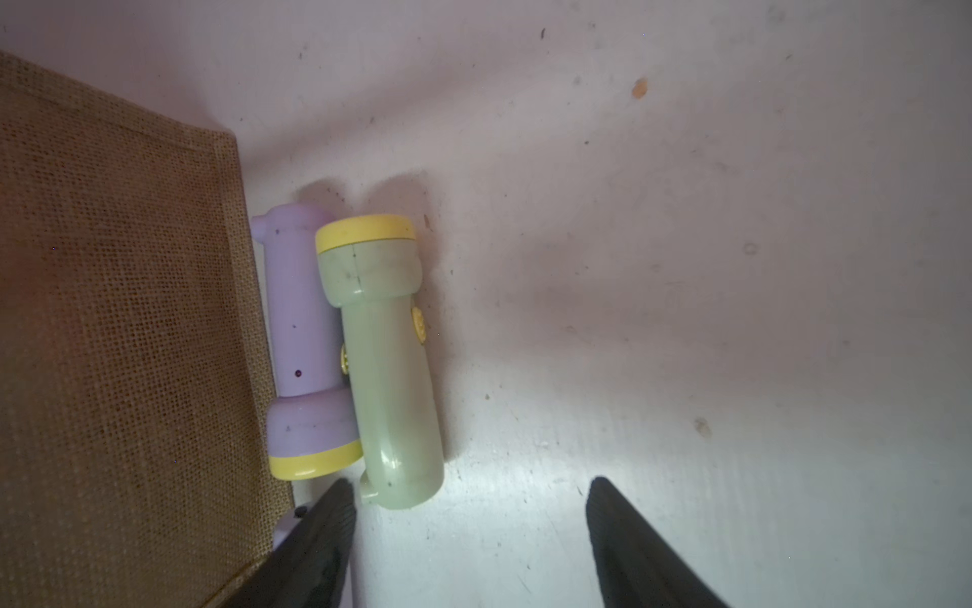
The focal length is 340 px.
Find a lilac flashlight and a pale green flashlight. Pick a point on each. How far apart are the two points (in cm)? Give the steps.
Lilac flashlight: at (302, 325), depth ≈ 15.9 cm
Pale green flashlight: at (383, 369), depth ≈ 15.0 cm
Offset in the image plane ≈ 4.3 cm
Depth offset = 15.9 - 15.0 = 0.9 cm
Straight-line distance = √(offset in the image plane² + depth offset²) = √(4.3² + 0.9²) = 4.4 cm
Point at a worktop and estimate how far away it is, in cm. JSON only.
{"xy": [683, 263], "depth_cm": 14.5}
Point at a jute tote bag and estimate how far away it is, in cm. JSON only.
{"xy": [116, 315], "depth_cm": 15.2}
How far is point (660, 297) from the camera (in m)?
0.147
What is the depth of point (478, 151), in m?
0.169
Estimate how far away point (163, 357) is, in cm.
16.6
